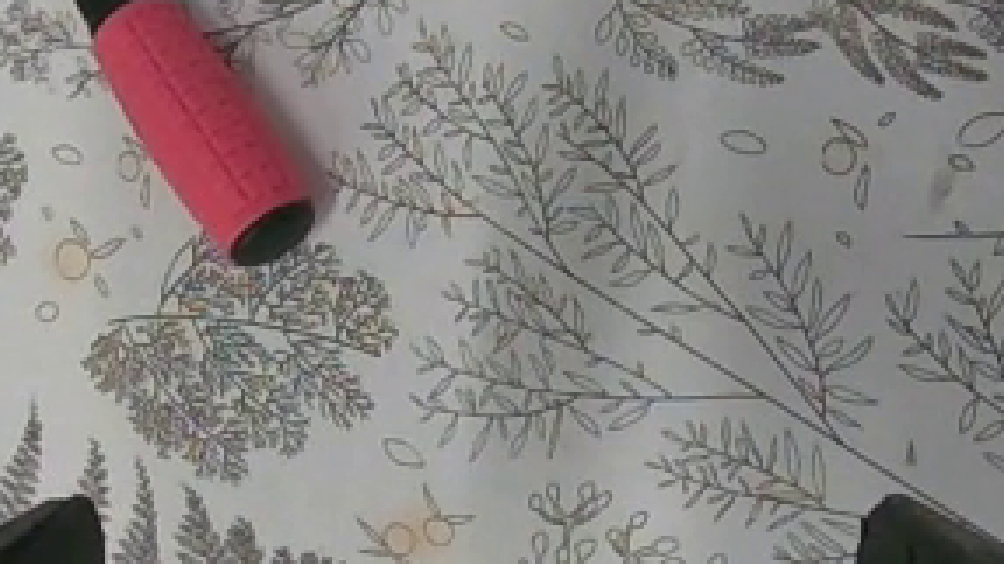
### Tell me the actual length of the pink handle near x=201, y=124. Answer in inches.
2.2 inches

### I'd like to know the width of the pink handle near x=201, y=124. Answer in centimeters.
2.2 centimeters

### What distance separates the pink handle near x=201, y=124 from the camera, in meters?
0.257 meters

